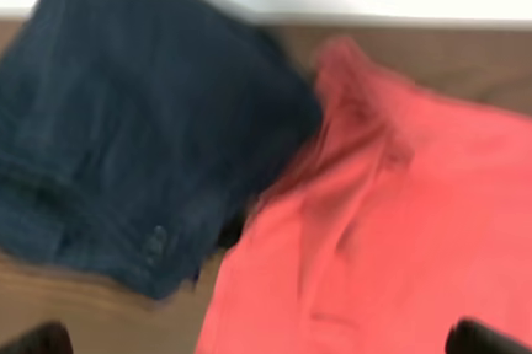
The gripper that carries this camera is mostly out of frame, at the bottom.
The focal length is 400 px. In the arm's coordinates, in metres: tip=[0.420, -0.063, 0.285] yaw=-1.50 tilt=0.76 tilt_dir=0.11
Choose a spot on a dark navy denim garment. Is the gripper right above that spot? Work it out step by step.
Dark navy denim garment: at (110, 138)
Going straight down, the gripper lands at: (271, 329)
Offset right in the image ≈ -0.131 m
Offset up in the image ≈ 0.151 m
Image right, in the arm's axes = (cos(yaw), sin(yaw)) = (cos(-1.50), sin(-1.50)) = (0.071, -0.997)
Image up, in the arm's axes = (-sin(yaw), cos(yaw)) = (0.997, 0.071)
Move = offset right × image right + offset up × image up = -0.131 × (0.071, -0.997) + 0.151 × (0.997, 0.071) = (0.141, 0.141) m
New position = tip + move = (0.420, -0.063) + (0.141, 0.141) = (0.561, 0.078) m
Length of the move = √(0.141² + 0.141²) = 0.199 m
Lined up (within 0.02 m)? 0.199 ≥ 0.02, so no
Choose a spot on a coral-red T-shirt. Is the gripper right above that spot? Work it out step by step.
Coral-red T-shirt: at (455, 224)
Going straight down, the gripper lands at: (271, 329)
Offset right in the image ≈ 0.183 m
Offset up in the image ≈ 0.100 m
Image right, in the arm's axes = (cos(yaw), sin(yaw)) = (cos(-1.50), sin(-1.50)) = (0.071, -0.997)
Image up, in the arm's axes = (-sin(yaw), cos(yaw)) = (0.997, 0.071)
Move = offset right × image right + offset up × image up = 0.183 × (0.071, -0.997) + 0.100 × (0.997, 0.071) = (0.113, -0.175) m
New position = tip + move = (0.420, -0.063) + (0.113, -0.175) = (0.533, -0.238) m
Length of the move = √(0.113² + (-0.175)²) = 0.208 m
Lined up (within 0.02 m)? 0.208 ≥ 0.02, so no
